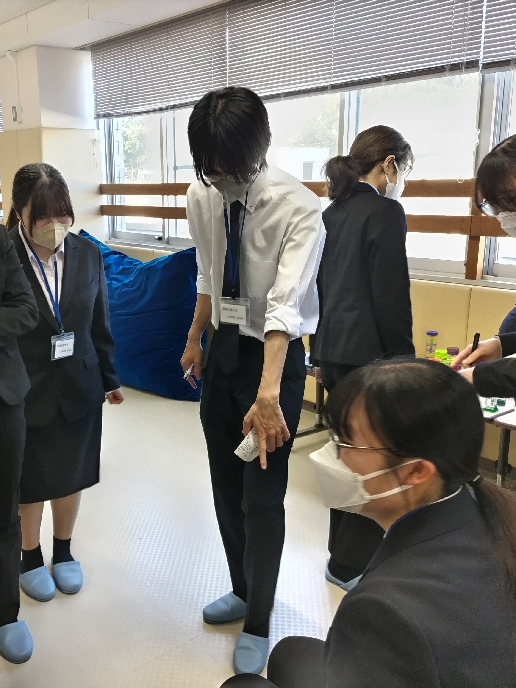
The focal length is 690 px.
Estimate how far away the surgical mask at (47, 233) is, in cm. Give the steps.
Endpoints: (29, 234), (67, 234)
Real size ~ 11.4 cm
Size in the image = 67 - 29 = 38 px
Depth = focal length * real size / size in the image = 690 * 11.4 / 38 = 207.0 cm
